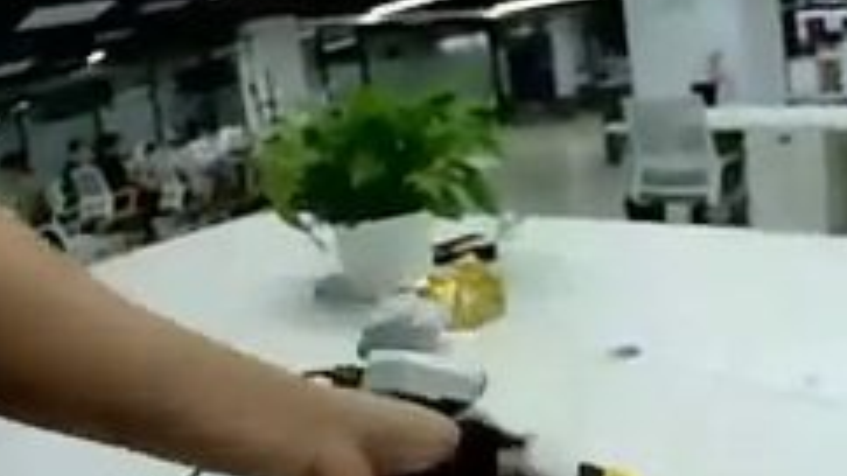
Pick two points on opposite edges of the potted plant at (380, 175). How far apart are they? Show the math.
Actual span ~ 27.5 cm
Endpoints: (322, 226), (465, 103)
Span in the image = sqrt((465 - 322)**2 + (226 - 103)**2) = 189 px
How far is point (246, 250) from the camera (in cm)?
166.9
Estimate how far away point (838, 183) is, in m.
3.043
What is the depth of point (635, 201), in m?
3.693
